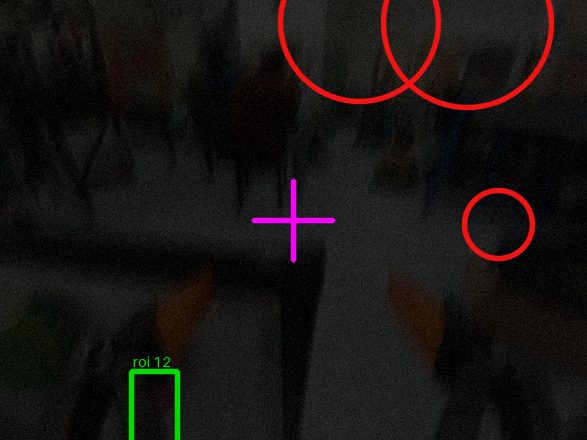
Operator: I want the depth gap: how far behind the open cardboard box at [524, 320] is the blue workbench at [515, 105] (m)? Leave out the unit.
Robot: 0.62
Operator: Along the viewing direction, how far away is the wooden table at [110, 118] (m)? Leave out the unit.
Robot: 1.57
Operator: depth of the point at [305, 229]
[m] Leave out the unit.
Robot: 1.73
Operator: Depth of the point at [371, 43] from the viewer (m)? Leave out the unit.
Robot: 5.25
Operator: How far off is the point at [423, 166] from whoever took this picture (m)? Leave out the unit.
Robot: 2.89
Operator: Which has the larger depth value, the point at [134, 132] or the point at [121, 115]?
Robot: point at [134, 132]
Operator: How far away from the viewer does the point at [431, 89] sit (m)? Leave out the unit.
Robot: 3.76
